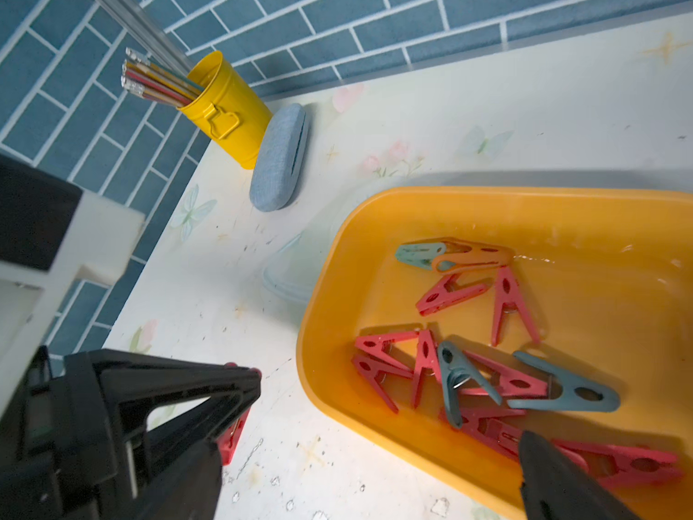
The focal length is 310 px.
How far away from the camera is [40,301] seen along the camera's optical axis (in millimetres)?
109

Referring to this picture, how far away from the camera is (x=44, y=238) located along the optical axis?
110mm

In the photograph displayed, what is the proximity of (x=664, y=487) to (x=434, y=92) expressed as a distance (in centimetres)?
37.7

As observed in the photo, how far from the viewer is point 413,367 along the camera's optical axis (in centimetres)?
24.7

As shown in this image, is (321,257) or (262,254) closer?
(321,257)

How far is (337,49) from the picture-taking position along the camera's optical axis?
18.60 inches

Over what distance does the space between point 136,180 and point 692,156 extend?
2.466ft

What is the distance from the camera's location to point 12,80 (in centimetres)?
47.2

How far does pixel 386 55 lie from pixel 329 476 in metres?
0.484

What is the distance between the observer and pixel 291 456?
27.4 cm

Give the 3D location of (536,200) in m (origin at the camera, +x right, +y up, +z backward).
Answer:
(0.120, 0.035, -0.191)

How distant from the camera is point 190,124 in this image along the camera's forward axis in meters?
0.671

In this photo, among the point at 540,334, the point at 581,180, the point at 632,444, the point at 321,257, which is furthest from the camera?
the point at 321,257

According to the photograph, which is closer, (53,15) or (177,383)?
(177,383)

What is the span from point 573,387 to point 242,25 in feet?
1.982

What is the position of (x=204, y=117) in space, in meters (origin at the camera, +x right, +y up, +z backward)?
(-0.187, 0.174, -0.429)

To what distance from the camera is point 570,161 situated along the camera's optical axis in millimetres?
256

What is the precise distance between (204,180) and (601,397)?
61.5cm

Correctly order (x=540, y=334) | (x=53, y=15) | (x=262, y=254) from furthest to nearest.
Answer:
(x=53, y=15) > (x=262, y=254) > (x=540, y=334)

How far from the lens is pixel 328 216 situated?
0.376 meters

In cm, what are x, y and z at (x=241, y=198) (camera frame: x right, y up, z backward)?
(-16.2, 8.7, -49.3)

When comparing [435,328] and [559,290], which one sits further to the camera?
[435,328]

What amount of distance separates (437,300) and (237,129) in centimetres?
36.5
